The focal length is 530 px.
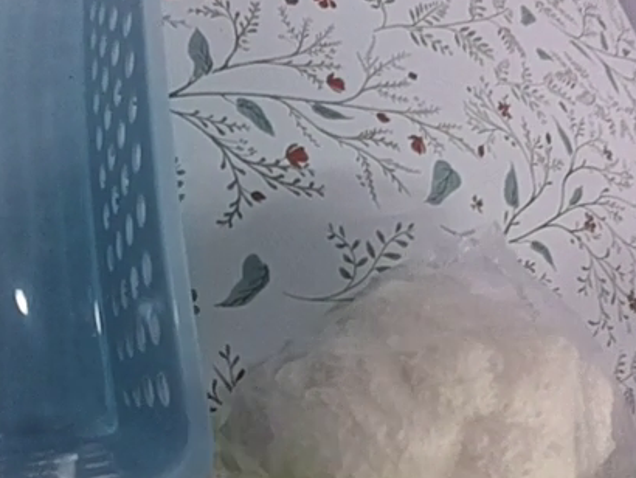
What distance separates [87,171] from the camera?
0.189 m

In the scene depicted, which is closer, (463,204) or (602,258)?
(463,204)

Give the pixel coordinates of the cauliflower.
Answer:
[452,387]

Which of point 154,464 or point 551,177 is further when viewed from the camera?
point 551,177

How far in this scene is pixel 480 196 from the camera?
298 millimetres

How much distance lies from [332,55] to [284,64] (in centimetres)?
3.2

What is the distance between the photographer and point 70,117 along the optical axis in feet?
0.625

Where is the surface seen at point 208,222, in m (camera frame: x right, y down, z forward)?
(-0.044, -0.007, 0.212)

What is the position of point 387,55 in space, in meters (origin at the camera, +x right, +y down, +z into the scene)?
(0.041, -0.107, 0.295)

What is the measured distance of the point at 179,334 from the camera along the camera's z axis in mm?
109

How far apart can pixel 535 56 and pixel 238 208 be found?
0.300m

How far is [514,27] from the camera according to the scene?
0.384m

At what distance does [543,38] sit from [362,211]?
28.1 cm

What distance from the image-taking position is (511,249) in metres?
0.299

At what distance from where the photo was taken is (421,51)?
31.2 centimetres

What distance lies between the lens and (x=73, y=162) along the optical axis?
0.187m

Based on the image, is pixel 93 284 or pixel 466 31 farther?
pixel 466 31

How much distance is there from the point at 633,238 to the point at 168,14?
1.257 ft
